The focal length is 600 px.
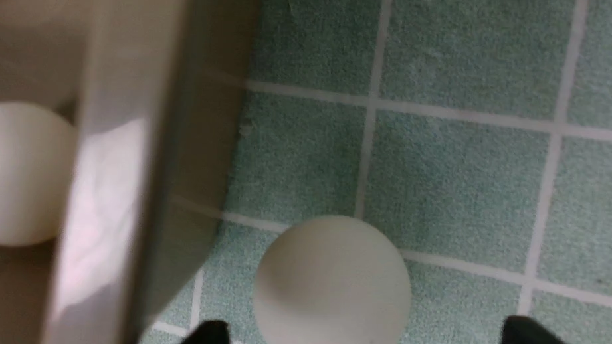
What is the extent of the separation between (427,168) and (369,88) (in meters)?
0.027

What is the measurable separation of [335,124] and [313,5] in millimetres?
33

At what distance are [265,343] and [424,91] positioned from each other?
0.291 feet

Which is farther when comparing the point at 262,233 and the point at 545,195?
the point at 262,233

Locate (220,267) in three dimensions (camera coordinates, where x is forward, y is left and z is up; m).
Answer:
(0.186, 0.026, -0.030)

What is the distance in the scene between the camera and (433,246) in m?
0.162

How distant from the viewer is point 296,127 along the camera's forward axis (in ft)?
0.566

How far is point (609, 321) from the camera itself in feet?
0.482

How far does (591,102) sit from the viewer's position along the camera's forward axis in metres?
0.146

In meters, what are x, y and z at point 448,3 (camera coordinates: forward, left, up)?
(0.156, -0.037, 0.043)

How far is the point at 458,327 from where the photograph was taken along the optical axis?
161mm

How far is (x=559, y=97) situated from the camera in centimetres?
14.8

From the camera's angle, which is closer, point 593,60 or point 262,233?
point 593,60

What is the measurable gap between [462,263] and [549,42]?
0.199ft

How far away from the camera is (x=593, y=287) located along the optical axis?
148 millimetres

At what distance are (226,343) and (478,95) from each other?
0.295ft

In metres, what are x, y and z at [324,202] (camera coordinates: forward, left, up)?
(0.172, -0.005, -0.009)

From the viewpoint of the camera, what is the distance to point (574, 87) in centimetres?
14.7

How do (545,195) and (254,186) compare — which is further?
(254,186)

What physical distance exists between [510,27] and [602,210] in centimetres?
5.1

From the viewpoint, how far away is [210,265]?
7.36 inches
